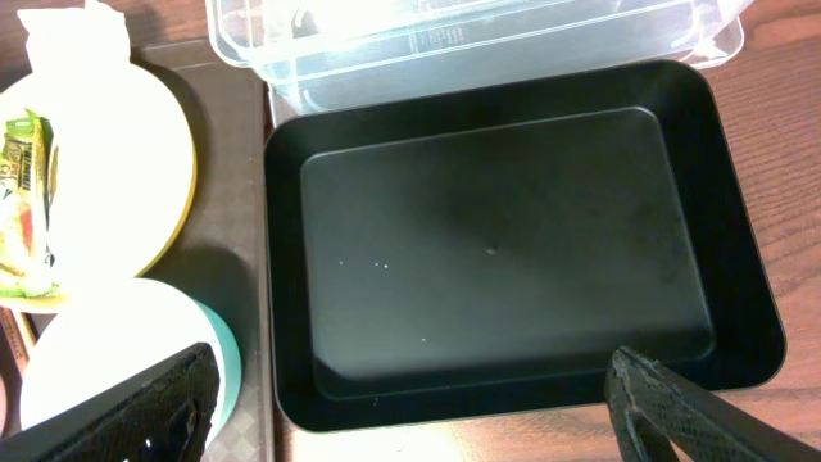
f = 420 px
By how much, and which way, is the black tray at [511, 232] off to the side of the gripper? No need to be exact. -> 68 mm to the right.
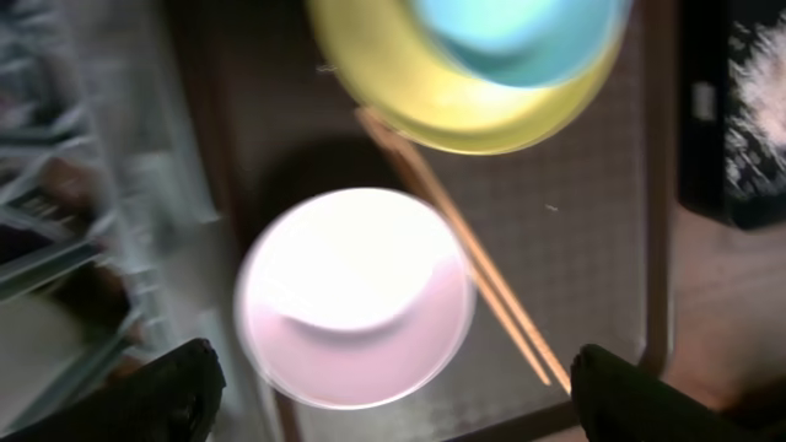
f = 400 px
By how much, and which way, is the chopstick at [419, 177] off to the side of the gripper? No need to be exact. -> 15 mm to the right.
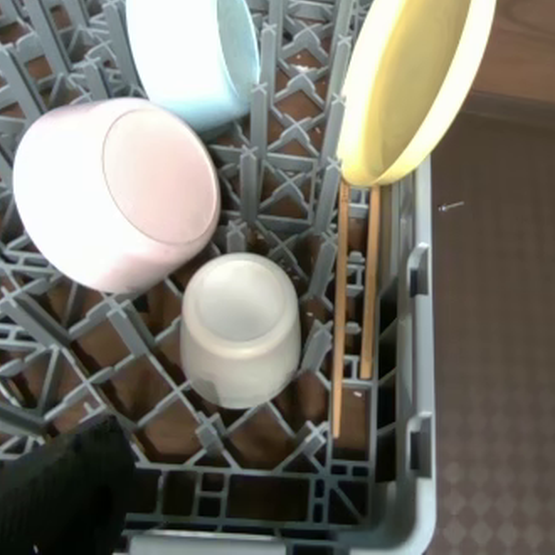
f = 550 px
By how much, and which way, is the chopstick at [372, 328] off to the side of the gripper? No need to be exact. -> 12 mm to the right.
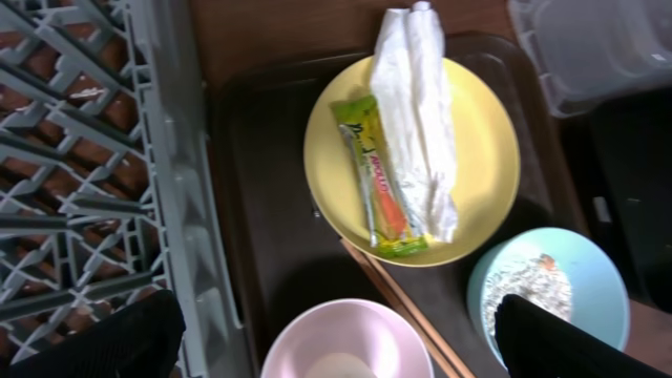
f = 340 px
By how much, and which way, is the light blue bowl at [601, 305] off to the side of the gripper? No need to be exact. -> 215 mm to the right.
